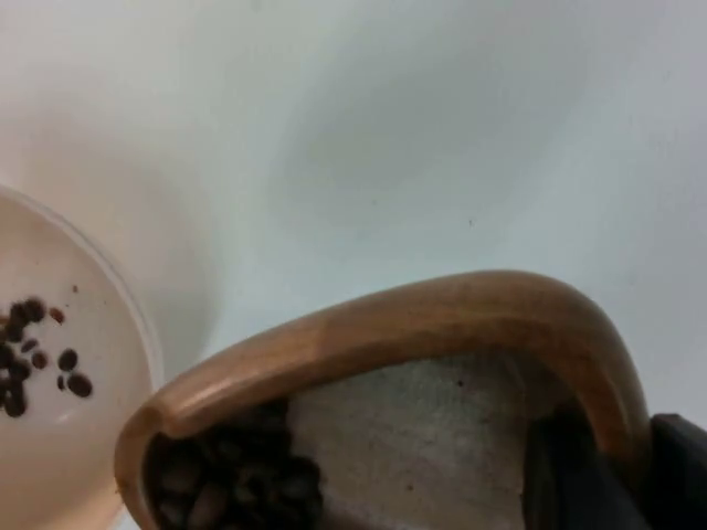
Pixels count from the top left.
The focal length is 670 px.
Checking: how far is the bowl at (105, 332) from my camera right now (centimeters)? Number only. 29.1
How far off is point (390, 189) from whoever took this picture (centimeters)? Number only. 27.9
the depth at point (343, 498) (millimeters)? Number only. 129
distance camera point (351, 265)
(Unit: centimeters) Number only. 28.3
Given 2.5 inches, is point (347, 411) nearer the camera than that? No.
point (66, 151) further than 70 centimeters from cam No.
